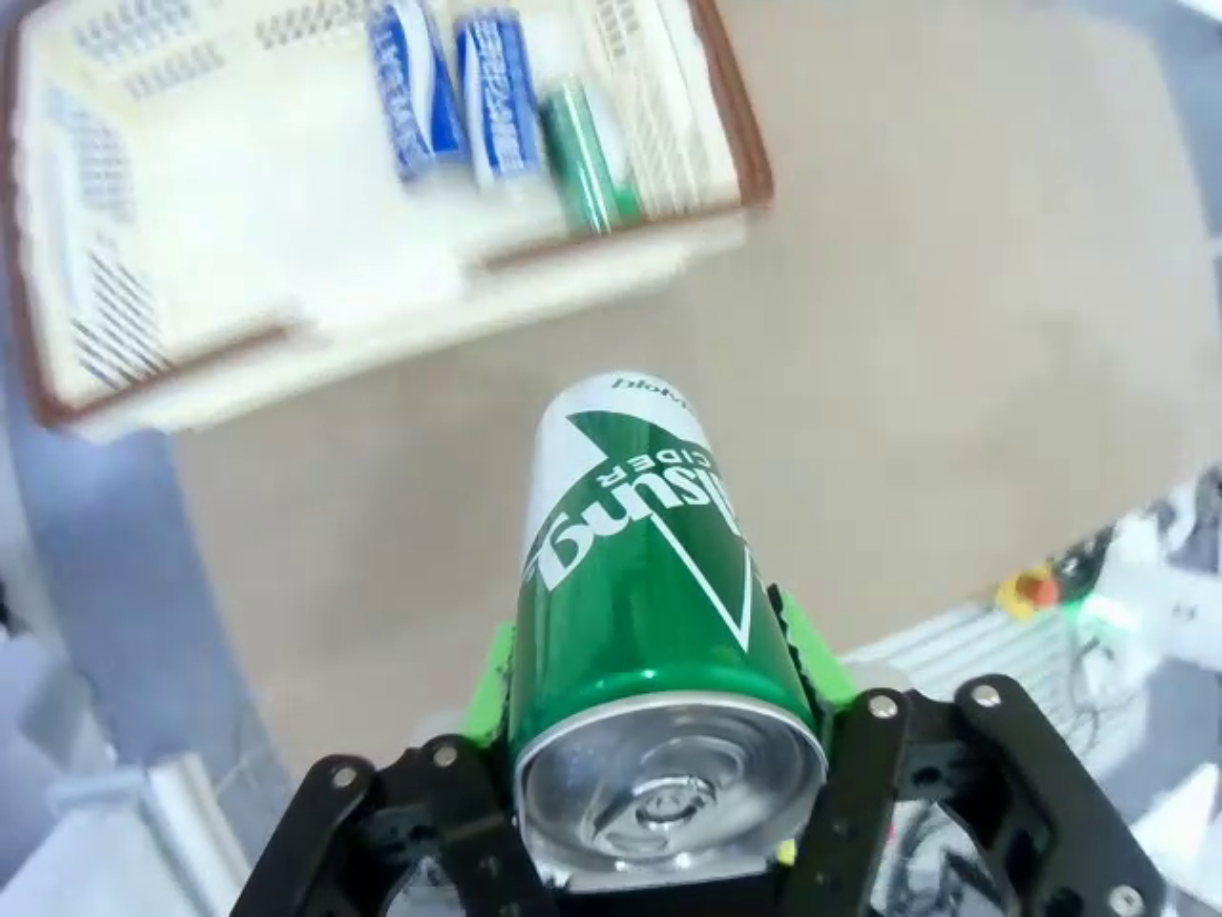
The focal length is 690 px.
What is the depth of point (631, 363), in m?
0.511
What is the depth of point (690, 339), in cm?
51.9
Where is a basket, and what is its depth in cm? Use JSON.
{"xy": [210, 218], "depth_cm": 42.9}
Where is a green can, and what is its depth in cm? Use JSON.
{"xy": [669, 755], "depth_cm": 9.9}
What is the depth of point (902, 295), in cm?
55.3
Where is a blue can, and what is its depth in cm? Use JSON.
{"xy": [409, 58], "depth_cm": 39.5}
